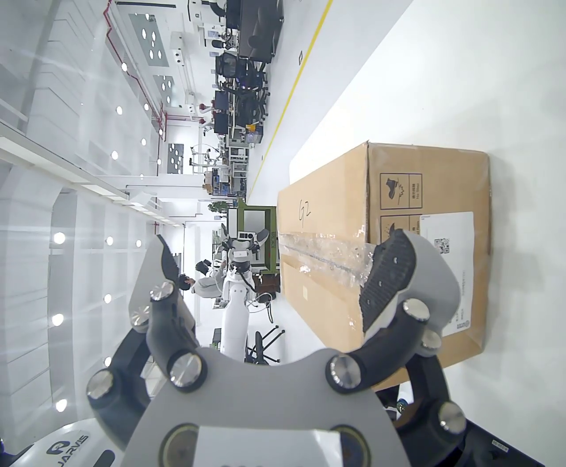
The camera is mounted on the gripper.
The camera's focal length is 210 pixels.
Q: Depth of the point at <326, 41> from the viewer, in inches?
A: 82.1 in
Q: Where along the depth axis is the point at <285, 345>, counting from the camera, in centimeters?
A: 300.1 cm
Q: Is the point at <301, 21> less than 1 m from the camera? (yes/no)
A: No
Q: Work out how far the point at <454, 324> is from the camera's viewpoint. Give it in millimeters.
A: 221 mm
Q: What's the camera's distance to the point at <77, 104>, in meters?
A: 3.615 m
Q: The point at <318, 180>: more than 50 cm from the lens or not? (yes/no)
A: No
